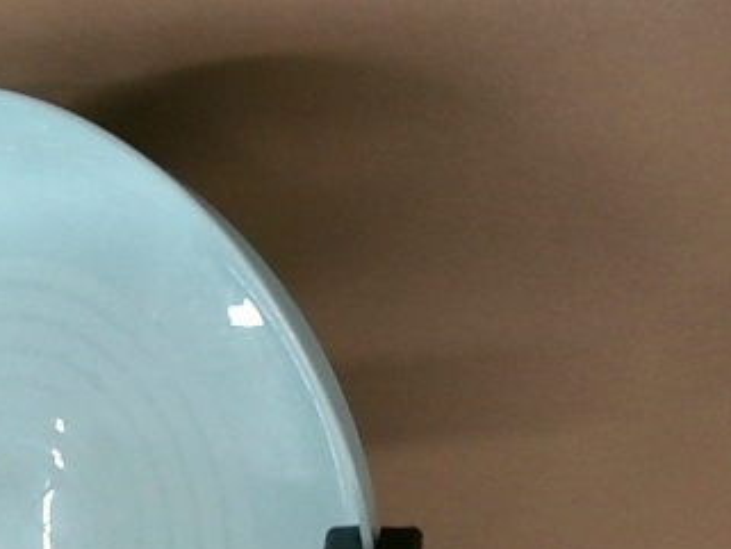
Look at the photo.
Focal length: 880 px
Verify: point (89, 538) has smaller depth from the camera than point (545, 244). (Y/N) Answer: Y
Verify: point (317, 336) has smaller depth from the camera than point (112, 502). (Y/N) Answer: N
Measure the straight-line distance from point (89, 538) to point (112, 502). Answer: 1.1 centimeters
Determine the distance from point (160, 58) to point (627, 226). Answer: 13.0 centimeters
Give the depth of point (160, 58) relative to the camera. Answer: 22.7 centimeters
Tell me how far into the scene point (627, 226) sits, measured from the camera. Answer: 23.5 centimeters
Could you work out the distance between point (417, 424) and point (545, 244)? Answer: 6.5 centimeters
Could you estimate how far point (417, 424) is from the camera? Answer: 25.7 centimeters
